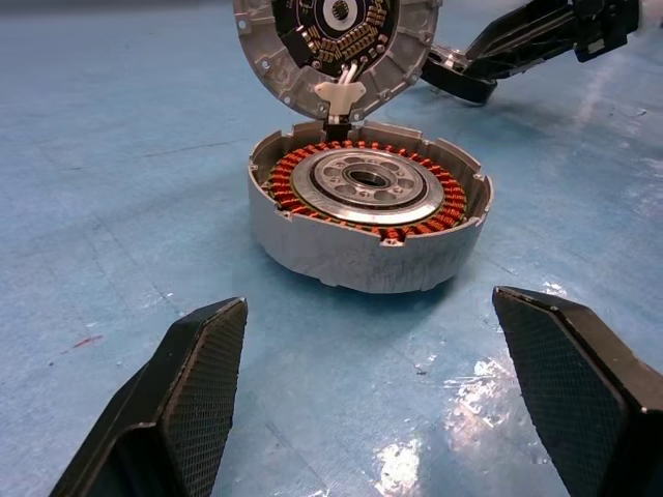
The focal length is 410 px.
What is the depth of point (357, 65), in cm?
17.5
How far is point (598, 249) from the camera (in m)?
0.18
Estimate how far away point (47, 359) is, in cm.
11.4
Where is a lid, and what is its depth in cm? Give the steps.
Pixel: (335, 59)
Edges: (249, 61), (425, 61)
Apparent span = 425 - 249 = 176 px
True span ≈ 7.6 cm
Depth = focal length · true span / apparent span = 410 · 7.6 / 176 = 17.7 cm
